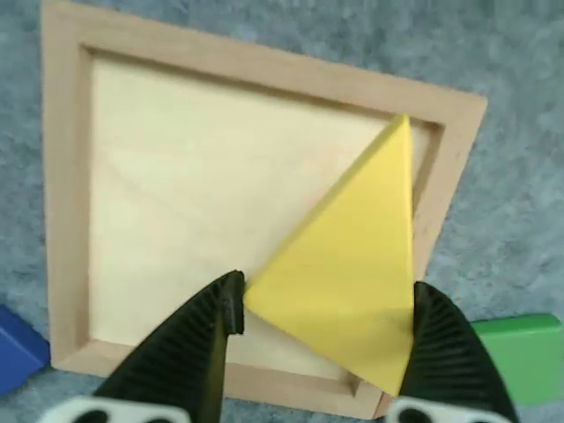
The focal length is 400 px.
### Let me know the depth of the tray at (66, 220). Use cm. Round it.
13

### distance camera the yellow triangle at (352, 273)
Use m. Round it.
0.11

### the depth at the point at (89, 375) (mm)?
159

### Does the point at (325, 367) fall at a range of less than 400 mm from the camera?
Yes.

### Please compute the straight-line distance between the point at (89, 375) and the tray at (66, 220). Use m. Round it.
0.07

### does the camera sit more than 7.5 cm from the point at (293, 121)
Yes.

